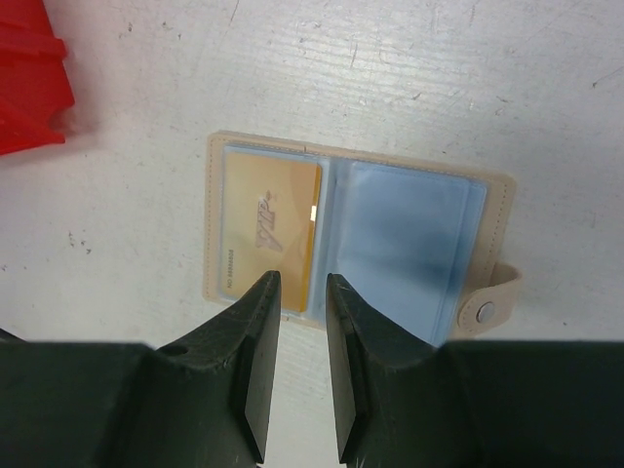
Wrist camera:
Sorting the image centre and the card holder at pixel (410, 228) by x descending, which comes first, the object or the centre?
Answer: the object
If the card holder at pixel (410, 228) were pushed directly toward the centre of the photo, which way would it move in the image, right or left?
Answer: left
